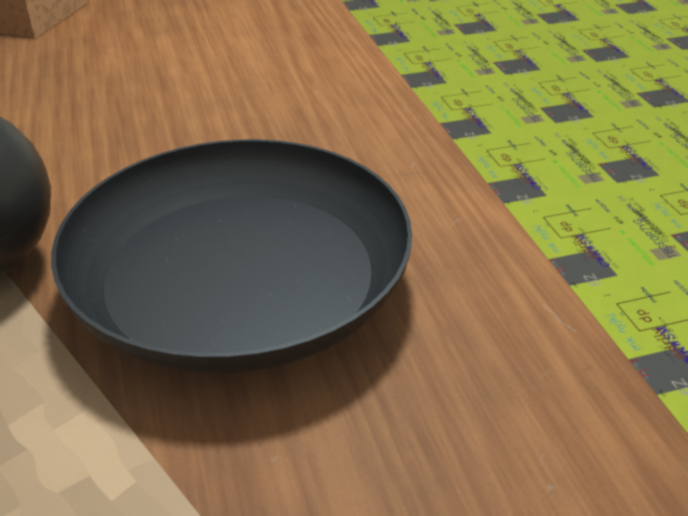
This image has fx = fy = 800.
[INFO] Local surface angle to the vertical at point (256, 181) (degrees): 46
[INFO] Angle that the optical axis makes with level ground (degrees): 39
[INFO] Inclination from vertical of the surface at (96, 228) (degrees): 37
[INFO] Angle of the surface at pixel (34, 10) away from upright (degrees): 0
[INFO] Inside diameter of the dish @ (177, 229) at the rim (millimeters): 125
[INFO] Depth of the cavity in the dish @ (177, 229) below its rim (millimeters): 19
